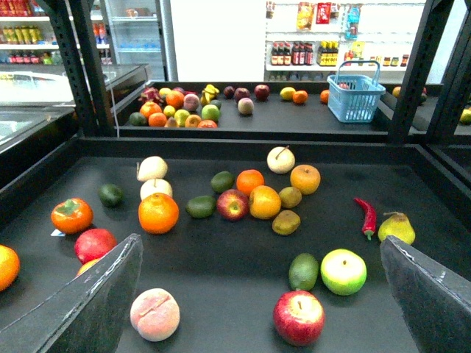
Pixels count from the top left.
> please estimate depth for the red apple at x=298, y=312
18.5 inches
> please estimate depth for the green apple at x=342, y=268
21.7 inches
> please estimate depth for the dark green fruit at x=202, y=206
29.5 inches
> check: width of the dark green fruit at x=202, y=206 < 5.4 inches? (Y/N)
Y
